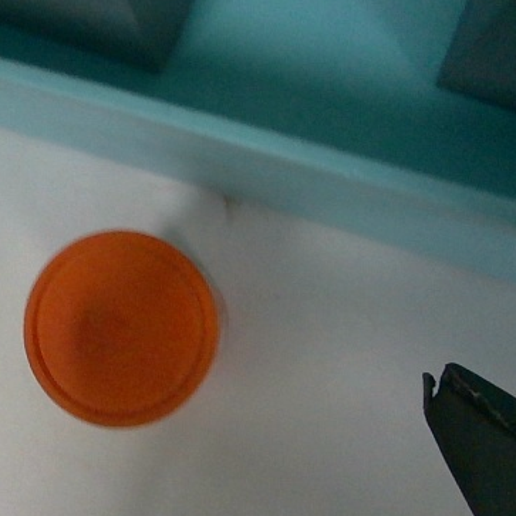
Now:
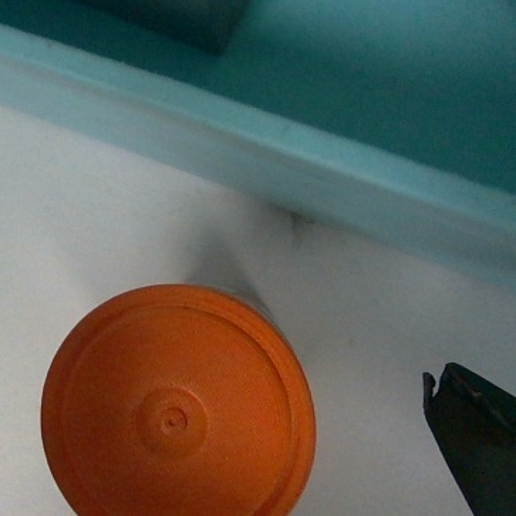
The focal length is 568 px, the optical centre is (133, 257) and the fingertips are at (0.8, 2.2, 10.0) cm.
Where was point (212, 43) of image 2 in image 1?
[152, 65]
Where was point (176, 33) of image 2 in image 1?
[124, 58]
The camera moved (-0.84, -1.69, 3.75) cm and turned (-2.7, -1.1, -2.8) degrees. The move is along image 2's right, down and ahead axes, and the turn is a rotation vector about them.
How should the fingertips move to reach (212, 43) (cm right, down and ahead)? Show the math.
Match in image 1: (152, 65)
Lens distortion: small
Corrected for the turn = (152, 65) rotated by (2.7, 1.1, 2.8) degrees = (174, 36)
Shift in x = 174 - 212 = -38 px
Pixels from centre = 174 - 133 = 41 px
Depth = (focal length · move right - pixels from centre · move ahead) / shift = (568 · (-0.84) - 41 · 3.75) / (-38) = (-477.12 - 153.75) / (-38) = -630.87 / (-38) = 16.6 cm
Right of the camera = (x - centre x) · depth / focal length = (212 - 133) · 16.6 / 568 = 2.3 cm
Down from the camera = (y - centre y) · depth / focal length = (43 - 257) · 16.6 / 568 = -6.3 cm
From the fingertips = (right, down, depth) - fingertips = (2.3, -6.3, 16.6) - (0.8, 2.2, 10.0) = (1.5, -8.5, 6.6) cm
Would closing now pinch that exact spot? no
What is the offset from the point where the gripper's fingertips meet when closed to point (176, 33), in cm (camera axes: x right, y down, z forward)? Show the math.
Match in image 1: (124, 58)
Lens distortion: small
Corrected for the turn = (124, 58) rotated by (2.7, 1.1, 2.8) degrees = (145, 27)
Shift in x = 145 - 176 = -31 px
Pixels from centre = 145 - 133 = 12 px
Depth = (focal length · move right - pixels from centre · move ahead) / shift = (568 · (-0.84) - 12 · 3.75) / (-31) = (-477.12 - 45) / (-31) = -522.12 / (-31) = 16.8 cm
Right of the camera = (x - centre x) · depth / focal length = (176 - 133) · 16.8 / 568 = 1.3 cm
Down from the camera = (y - centre y) · depth / focal length = (33 - 257) · 16.8 / 568 = -6.6 cm
From the fingertips = (right, down, depth) - fingertips = (1.3, -6.6, 16.8) - (0.8, 2.2, 10.0) = (0.5, -8.8, 6.8) cm
Would closing now pinch that exact spot? no
